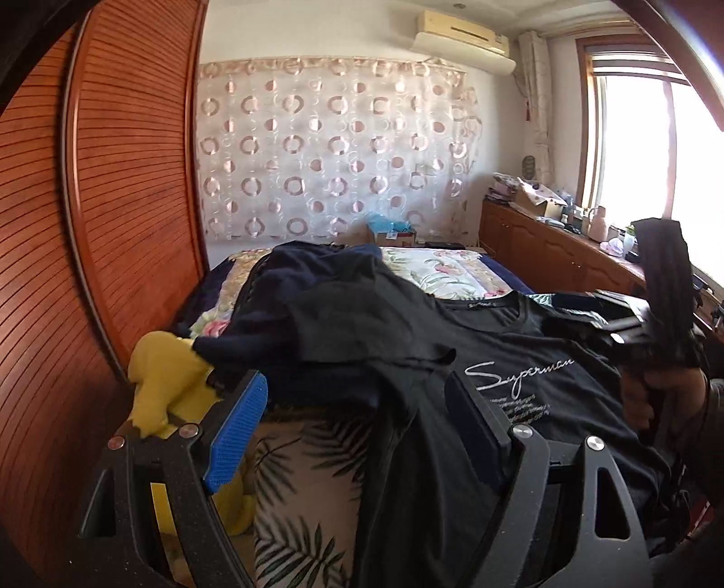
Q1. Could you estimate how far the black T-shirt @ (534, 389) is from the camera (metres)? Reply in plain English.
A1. From the viewpoint of this photo, the black T-shirt @ (534, 389) is 0.29m away.

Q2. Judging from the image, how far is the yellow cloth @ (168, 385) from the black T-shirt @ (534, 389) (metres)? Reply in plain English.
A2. The yellow cloth @ (168, 385) and the black T-shirt @ (534, 389) are 0.51m apart.

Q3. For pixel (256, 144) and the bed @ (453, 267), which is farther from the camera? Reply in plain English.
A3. When pixel (256, 144) and the bed @ (453, 267) are compared by camera distance, the farther is pixel (256, 144).

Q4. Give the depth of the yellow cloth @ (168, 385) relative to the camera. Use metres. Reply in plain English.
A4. Looking through the camera, the yellow cloth @ (168, 385) is about 0.34m away.

